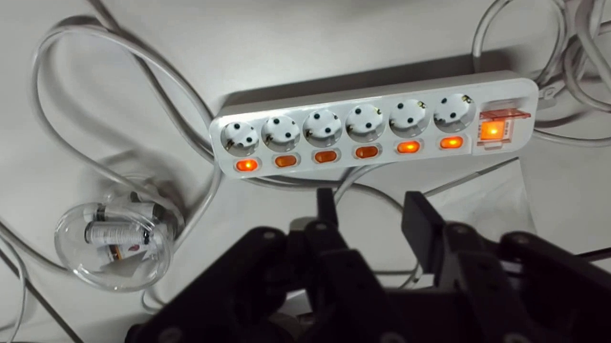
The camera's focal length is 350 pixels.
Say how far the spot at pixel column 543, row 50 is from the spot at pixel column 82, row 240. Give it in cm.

about 51.7 cm

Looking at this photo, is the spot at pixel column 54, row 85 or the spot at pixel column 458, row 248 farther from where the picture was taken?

the spot at pixel column 54, row 85

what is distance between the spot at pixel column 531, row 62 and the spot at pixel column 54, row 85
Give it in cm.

about 49.1 cm

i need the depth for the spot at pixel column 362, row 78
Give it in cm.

about 36.6 cm

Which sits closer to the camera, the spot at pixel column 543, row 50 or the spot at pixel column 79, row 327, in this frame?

the spot at pixel column 543, row 50

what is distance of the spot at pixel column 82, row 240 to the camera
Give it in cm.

about 37.4 cm

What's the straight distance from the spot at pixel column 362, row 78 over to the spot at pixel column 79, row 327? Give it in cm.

about 54.3 cm

